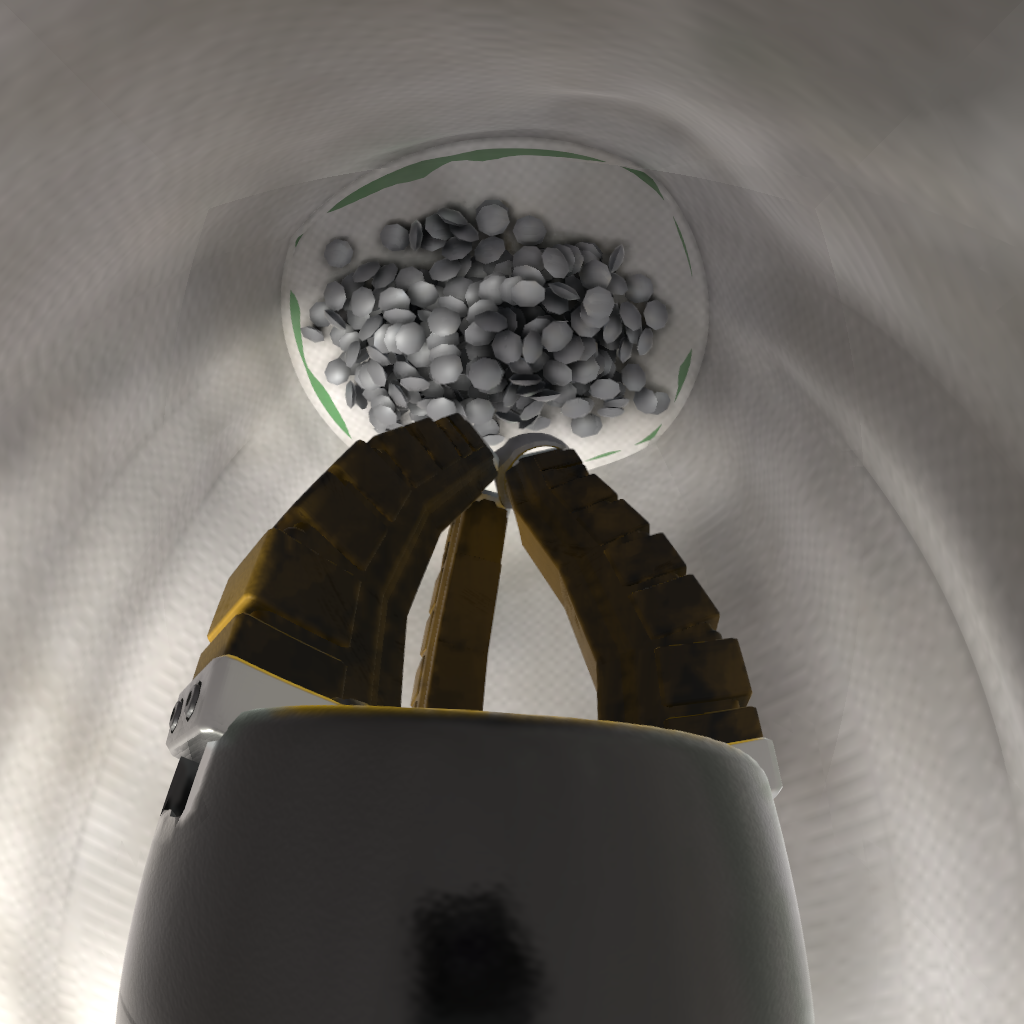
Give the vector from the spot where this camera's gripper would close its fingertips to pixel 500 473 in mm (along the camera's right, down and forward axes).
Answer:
(2, -2, -8)

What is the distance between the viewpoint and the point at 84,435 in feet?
0.433

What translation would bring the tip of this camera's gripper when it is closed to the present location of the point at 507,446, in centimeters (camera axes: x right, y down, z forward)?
(0.4, -1.0, -0.7)

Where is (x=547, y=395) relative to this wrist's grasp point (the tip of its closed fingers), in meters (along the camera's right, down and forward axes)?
(0.028, -0.063, 0.133)

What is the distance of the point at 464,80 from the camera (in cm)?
9.6

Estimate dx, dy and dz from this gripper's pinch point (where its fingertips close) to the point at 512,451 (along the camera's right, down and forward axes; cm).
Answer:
(0.6, -0.8, -1.0)

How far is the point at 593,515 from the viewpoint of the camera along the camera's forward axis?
101 millimetres

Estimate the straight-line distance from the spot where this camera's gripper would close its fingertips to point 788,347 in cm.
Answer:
16.5

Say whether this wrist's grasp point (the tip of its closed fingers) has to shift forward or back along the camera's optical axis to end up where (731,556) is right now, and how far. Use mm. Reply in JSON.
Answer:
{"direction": "forward", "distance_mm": 105}

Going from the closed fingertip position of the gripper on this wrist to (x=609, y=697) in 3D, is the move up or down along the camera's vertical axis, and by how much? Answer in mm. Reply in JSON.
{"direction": "down", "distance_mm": 38}

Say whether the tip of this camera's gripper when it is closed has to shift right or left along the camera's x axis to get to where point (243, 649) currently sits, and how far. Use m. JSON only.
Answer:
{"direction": "left", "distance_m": 0.022}

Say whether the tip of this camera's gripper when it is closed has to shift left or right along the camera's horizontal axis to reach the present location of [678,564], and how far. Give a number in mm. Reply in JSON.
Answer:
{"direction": "right", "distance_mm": 38}

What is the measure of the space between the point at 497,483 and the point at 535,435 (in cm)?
1.8

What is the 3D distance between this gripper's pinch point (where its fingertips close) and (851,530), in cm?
14.5

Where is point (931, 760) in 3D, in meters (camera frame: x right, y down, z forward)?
(0.131, 0.078, 0.080)

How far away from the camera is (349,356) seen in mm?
279

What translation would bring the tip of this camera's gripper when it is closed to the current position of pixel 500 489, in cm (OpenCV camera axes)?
(0.2, 0.2, -0.5)

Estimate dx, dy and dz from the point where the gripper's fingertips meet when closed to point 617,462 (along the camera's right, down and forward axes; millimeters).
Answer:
(90, -31, 216)
